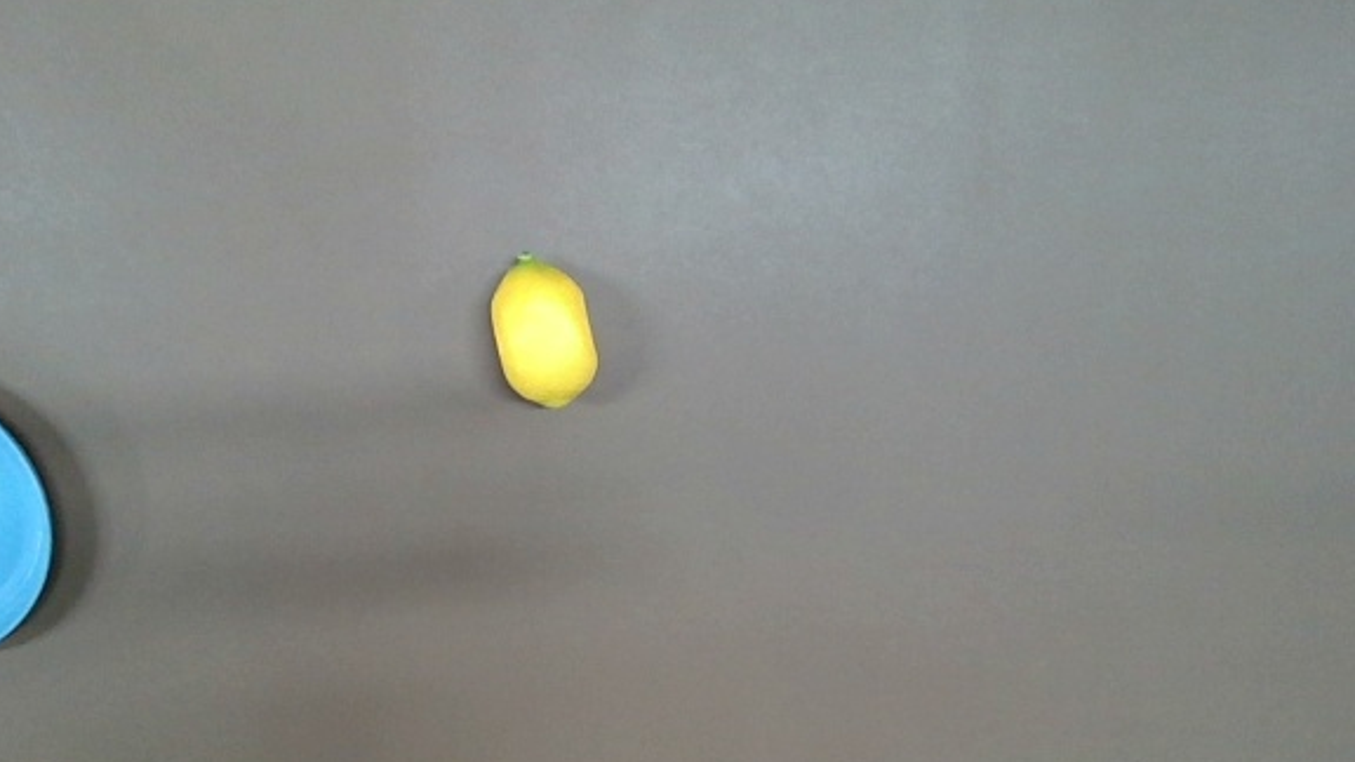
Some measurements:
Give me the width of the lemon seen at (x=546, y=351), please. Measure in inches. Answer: About 2.1 in
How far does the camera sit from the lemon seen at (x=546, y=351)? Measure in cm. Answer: About 52.6 cm
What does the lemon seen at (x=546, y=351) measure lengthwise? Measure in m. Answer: About 0.094 m
